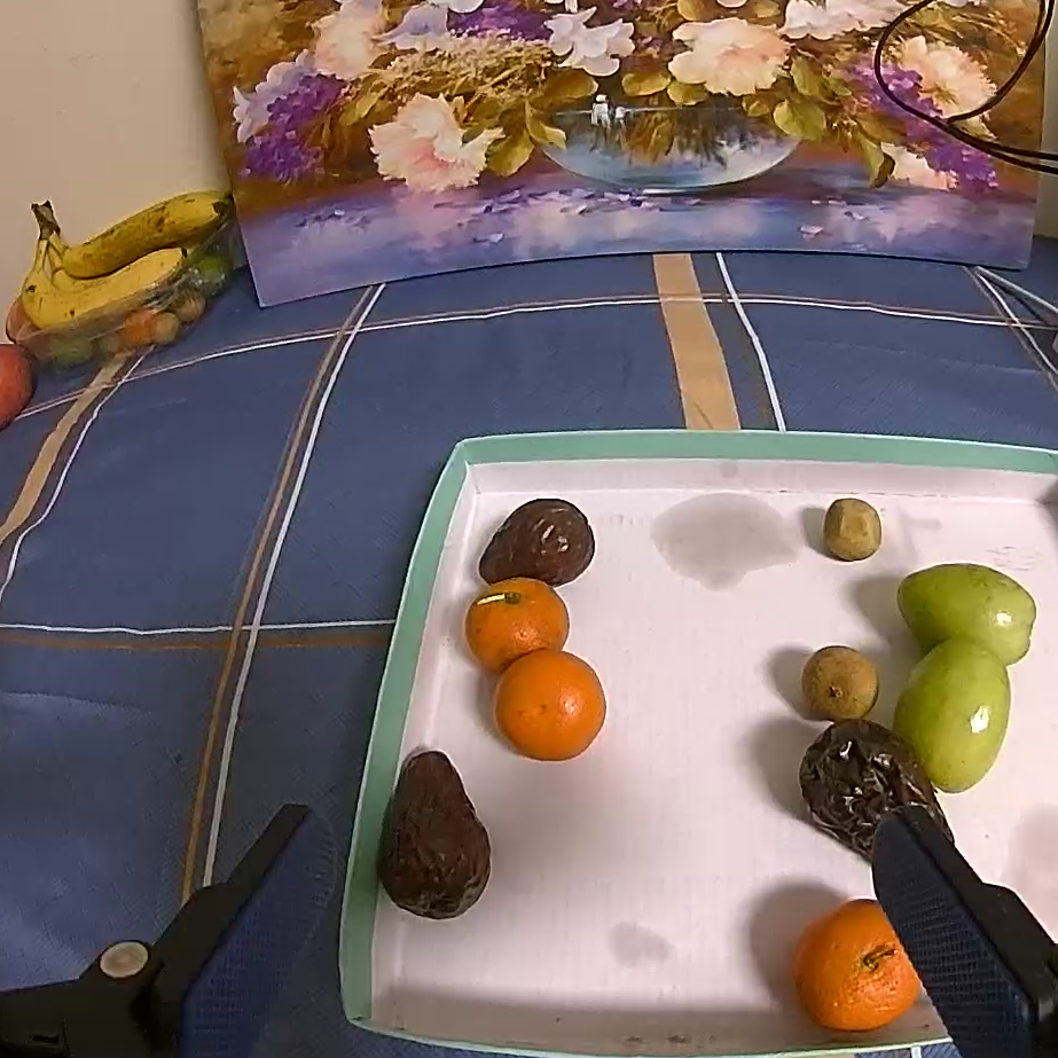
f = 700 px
Operator: In the real world, how wide is the orange seen at (x=547, y=702)?
a. 3.4 cm b. 1.8 cm
Robot: a. 3.4 cm
Operator: hey which is further back, the dark wrinkled fruit seen at (x=432, y=852) or the flower painting
a. the flower painting b. the dark wrinkled fruit
Robot: a. the flower painting
Operator: Work out how far the orange seen at (x=547, y=702) is from the camera's viewpoint.
a. 21.4 cm b. 4.7 cm c. 10.1 cm
Robot: a. 21.4 cm
